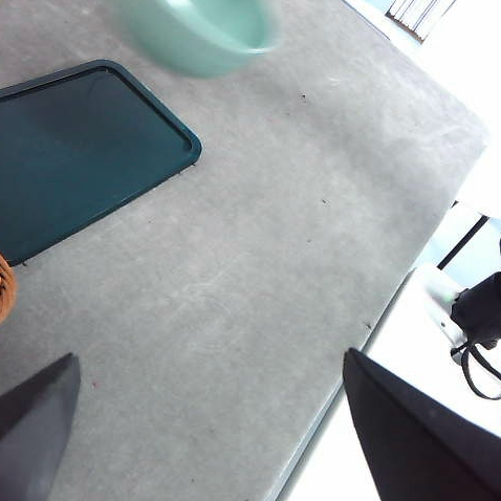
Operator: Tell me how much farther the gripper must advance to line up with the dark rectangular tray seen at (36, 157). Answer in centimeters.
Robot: I'd say 33.5 cm.
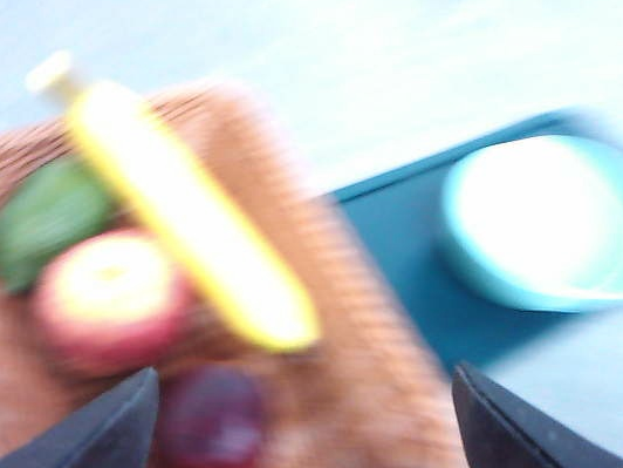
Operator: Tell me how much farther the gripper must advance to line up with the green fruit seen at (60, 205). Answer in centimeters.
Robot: I'd say 18.4 cm.
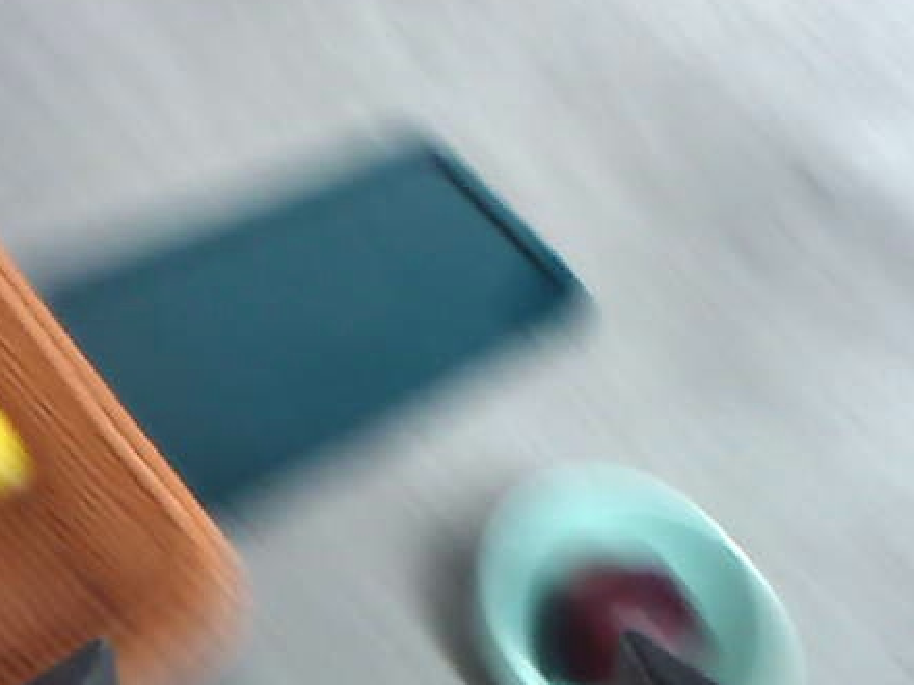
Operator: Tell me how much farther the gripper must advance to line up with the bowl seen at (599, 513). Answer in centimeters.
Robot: I'd say 28.1 cm.
